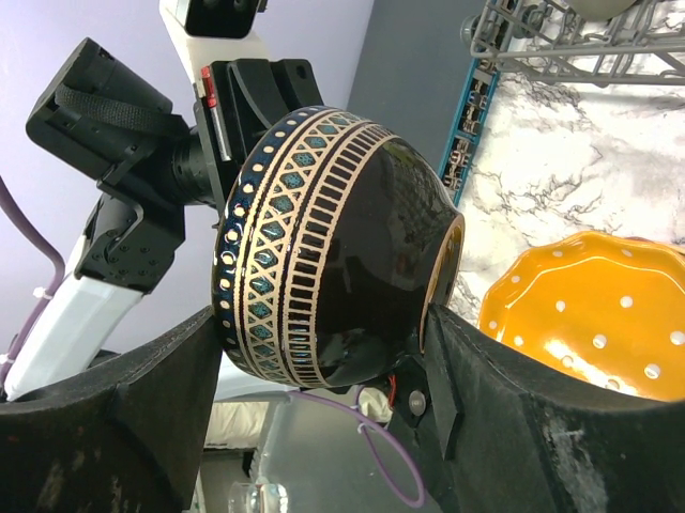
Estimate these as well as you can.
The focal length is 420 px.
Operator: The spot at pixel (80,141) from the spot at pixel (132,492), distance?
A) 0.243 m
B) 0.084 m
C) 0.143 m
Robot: A)
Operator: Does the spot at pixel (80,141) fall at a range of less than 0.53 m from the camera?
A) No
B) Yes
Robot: B)
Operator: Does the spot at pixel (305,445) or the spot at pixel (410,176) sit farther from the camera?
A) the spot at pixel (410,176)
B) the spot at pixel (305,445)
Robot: B)
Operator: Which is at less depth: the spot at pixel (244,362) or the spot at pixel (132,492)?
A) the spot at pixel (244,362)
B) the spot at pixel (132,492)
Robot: B)
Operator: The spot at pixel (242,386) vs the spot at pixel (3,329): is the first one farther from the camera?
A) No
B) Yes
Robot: A)
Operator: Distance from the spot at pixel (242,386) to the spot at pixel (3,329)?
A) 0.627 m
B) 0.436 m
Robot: B)
